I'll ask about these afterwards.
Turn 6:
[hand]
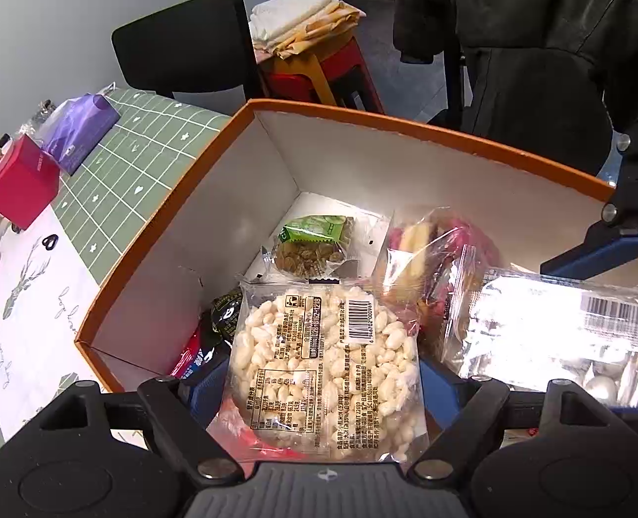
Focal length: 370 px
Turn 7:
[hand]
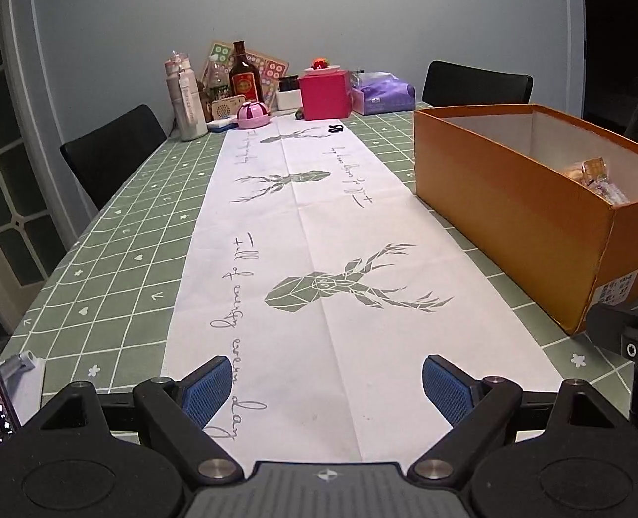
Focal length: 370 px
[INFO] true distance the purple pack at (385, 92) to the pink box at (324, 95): 16 cm
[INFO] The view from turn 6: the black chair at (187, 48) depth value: 55 cm
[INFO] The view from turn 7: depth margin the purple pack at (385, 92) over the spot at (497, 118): 44 cm
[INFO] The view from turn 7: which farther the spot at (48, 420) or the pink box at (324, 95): The pink box at (324, 95)
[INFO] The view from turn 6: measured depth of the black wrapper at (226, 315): 26 cm
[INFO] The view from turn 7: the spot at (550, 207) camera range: 24 cm
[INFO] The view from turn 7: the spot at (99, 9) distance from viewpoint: 87 cm
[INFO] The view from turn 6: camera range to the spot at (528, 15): 37 cm
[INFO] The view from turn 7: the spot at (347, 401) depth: 23 cm
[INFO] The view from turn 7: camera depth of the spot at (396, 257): 36 cm
